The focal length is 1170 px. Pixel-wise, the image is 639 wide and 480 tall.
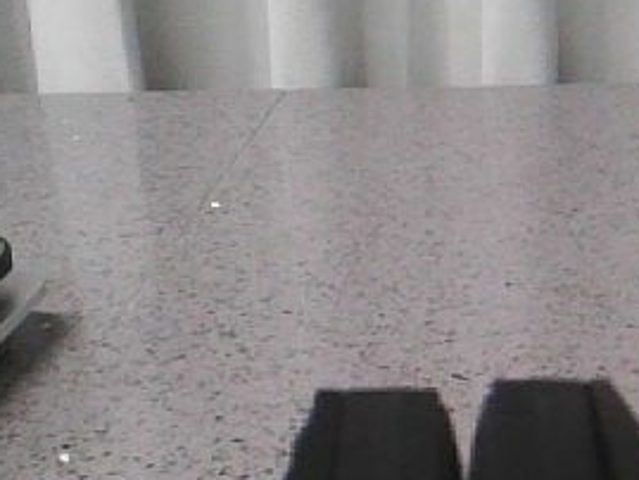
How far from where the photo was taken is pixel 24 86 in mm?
793

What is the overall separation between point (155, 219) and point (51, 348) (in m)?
0.120

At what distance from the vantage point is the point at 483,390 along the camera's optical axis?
1.192 ft

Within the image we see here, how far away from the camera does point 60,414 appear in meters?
0.371

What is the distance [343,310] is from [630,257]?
11.7 centimetres

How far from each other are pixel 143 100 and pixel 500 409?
2.078 ft

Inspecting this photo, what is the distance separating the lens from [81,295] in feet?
1.489

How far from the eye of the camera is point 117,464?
0.342 meters

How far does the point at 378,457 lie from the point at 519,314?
32.3cm

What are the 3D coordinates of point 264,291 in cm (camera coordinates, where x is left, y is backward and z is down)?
(2.0, -44.3, 1.9)

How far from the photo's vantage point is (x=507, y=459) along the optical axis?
0.310 feet

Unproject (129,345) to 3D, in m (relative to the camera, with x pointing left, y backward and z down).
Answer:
(0.064, -0.412, 0.036)

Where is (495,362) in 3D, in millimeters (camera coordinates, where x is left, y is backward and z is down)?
(-57, -379, 40)

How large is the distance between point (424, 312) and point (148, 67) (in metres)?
0.405

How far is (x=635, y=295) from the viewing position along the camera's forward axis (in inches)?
16.44

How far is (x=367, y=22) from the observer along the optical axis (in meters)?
0.743

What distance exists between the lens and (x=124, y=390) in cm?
38.2

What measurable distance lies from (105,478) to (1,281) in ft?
0.326
